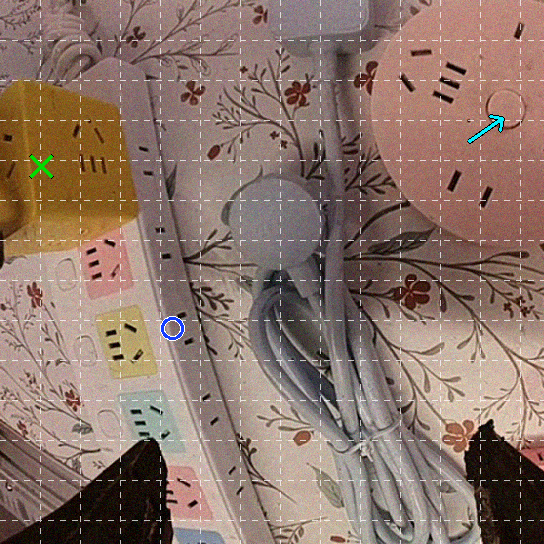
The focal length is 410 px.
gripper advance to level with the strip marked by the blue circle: 8.3 centimeters
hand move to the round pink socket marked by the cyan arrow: Right by 6.7 centimeters, up by 7.5 centimeters and forward by 7.6 centimeters
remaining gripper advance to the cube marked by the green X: 6.3 centimeters
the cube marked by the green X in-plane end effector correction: Left by 9.9 centimeters and up by 6.3 centimeters
